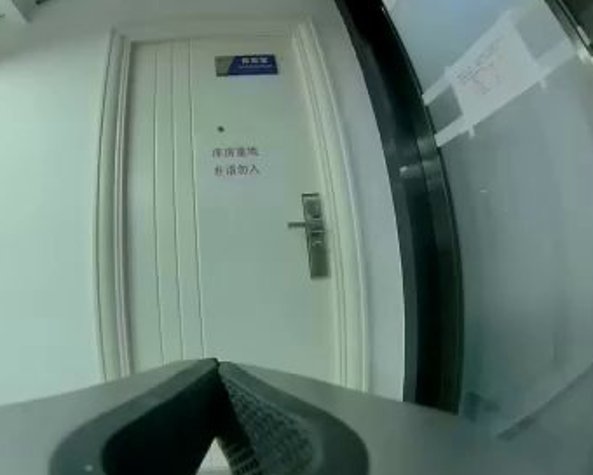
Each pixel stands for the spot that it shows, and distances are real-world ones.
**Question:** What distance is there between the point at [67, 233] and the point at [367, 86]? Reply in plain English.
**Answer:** Looks like 152.9 centimetres.

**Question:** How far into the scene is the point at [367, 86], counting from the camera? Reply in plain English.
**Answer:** Its depth is about 124.4 centimetres.

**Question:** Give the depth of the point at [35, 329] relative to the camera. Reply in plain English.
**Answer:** Approximately 67.1 centimetres.

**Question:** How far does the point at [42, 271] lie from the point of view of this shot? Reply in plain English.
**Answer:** 71.0 centimetres from the camera.

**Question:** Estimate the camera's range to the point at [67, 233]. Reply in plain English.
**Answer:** About 76.0 centimetres.

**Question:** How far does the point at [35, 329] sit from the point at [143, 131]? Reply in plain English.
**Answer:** Close to 94.2 centimetres.

